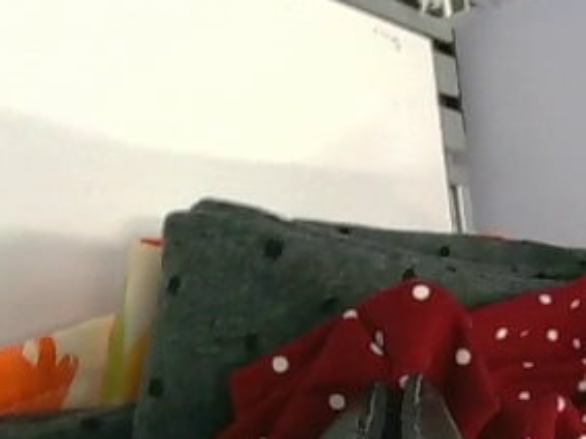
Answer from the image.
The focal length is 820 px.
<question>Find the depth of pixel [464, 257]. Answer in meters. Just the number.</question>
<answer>0.220</answer>
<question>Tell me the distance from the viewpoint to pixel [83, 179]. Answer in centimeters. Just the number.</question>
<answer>24.2</answer>
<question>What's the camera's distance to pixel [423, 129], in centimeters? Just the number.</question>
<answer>37.0</answer>
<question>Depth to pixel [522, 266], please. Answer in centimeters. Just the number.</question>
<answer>22.5</answer>
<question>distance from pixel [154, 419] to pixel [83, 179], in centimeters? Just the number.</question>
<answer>9.5</answer>
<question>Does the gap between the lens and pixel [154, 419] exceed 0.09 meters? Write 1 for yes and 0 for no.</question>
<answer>1</answer>
